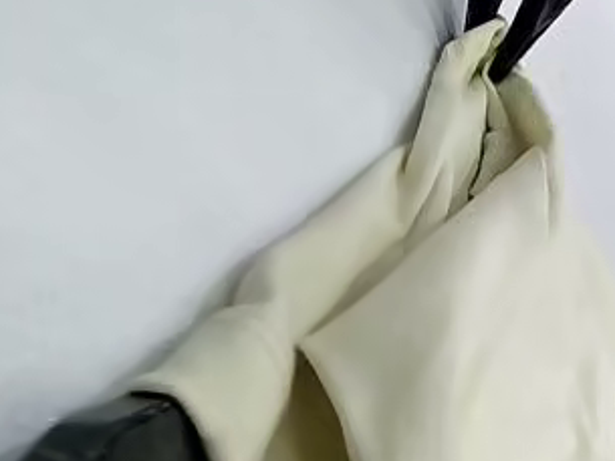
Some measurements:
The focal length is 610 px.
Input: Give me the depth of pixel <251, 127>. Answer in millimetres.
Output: 129mm
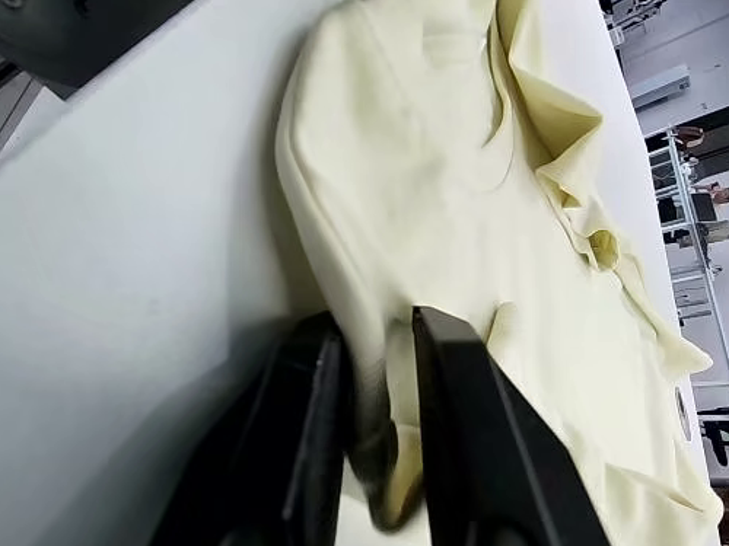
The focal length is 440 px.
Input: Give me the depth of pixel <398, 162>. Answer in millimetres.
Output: 116mm
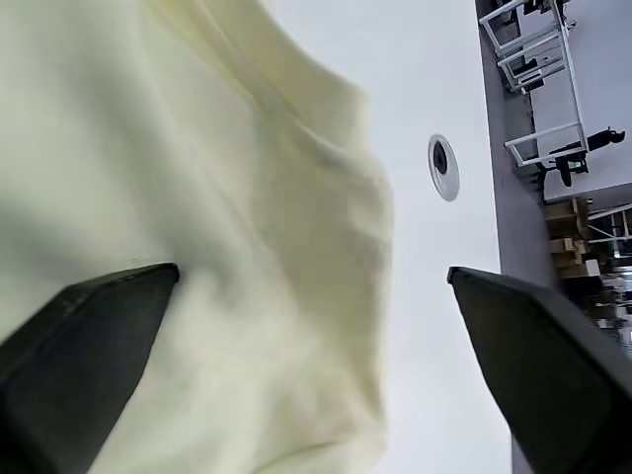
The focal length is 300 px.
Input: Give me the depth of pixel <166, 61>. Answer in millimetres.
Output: 96mm
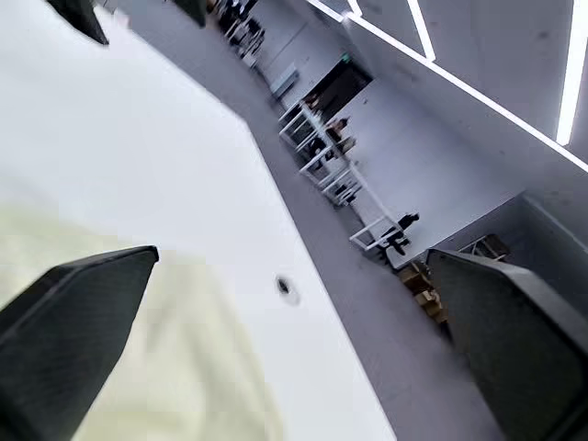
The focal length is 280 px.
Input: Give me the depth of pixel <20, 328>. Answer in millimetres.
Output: 45mm
